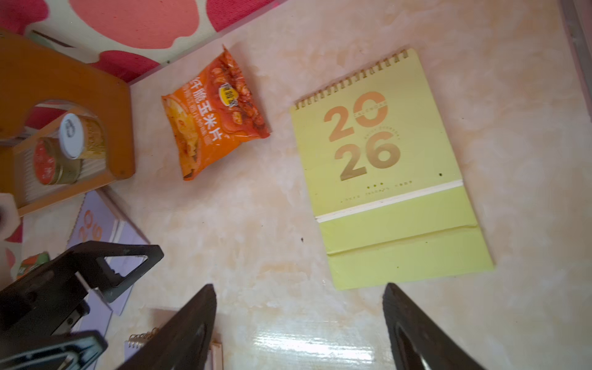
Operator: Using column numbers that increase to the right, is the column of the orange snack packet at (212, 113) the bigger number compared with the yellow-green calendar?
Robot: no
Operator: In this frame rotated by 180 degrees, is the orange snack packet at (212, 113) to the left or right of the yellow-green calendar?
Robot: right
